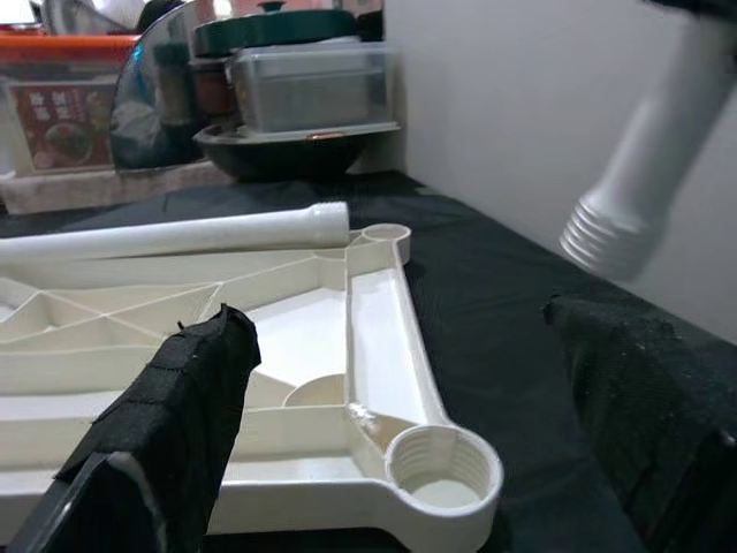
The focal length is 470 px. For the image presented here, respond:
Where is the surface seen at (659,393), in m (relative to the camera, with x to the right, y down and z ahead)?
(0.042, 0.017, 0.069)

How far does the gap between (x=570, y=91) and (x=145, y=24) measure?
3.107 ft

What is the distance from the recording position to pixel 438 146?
29.45 inches

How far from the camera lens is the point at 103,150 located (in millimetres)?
1001

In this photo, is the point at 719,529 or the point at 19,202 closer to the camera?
the point at 719,529

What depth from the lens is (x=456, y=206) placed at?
2.168 feet

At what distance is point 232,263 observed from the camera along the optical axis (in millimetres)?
434

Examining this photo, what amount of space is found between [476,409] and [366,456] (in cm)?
9.2

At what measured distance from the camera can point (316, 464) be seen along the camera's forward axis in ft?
0.78

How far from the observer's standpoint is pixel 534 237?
57.2 cm

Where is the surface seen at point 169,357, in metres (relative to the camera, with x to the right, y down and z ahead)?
(-0.033, 0.013, 0.077)

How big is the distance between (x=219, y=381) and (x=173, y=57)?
1.12 m

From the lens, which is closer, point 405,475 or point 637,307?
point 405,475

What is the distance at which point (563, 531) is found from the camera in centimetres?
21.1

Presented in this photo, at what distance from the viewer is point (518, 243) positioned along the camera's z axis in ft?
1.75

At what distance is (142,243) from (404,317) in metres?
0.26

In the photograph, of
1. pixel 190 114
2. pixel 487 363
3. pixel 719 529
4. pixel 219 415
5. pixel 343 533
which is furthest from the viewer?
pixel 190 114

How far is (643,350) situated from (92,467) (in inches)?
3.08

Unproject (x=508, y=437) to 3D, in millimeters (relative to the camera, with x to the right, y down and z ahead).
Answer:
(77, 91, 265)

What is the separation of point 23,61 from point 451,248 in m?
0.94

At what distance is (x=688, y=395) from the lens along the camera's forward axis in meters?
0.06

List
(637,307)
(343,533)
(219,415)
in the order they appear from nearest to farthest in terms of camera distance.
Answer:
(219,415), (343,533), (637,307)

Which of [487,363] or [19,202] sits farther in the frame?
[19,202]
